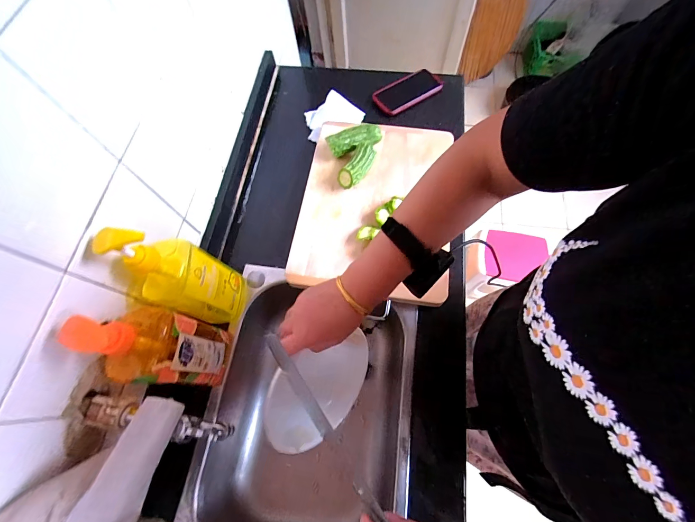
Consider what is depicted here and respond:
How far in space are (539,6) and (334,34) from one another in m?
1.233

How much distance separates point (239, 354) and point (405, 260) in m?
0.490

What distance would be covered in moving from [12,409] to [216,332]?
0.254m

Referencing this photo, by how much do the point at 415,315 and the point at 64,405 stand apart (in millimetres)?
499

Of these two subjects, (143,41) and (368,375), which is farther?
(368,375)

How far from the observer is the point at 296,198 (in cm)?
75.3

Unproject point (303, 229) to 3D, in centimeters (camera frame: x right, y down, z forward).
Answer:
(-8.5, -6.2, 62.1)

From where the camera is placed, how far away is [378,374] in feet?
2.271

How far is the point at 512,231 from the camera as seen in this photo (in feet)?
3.950

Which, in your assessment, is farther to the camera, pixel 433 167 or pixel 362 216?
pixel 362 216

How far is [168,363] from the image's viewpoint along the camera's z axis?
416 mm

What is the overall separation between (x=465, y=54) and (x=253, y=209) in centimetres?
203.7

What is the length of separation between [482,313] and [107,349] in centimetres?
61.3

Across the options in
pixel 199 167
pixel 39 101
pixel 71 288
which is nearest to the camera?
pixel 71 288

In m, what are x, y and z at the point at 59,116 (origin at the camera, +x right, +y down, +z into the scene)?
(-0.460, -0.232, 0.516)

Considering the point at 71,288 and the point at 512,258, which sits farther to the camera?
the point at 512,258

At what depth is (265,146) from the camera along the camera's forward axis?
0.773 meters

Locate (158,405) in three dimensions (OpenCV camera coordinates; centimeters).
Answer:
(-21.7, 16.6, 37.2)

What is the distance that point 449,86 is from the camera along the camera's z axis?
2.639ft

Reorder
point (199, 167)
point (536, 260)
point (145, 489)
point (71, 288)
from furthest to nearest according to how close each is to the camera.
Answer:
point (536, 260) > point (199, 167) > point (71, 288) > point (145, 489)

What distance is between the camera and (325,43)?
7.049 ft

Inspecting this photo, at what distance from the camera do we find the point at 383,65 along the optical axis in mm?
2159

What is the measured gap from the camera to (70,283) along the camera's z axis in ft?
1.234
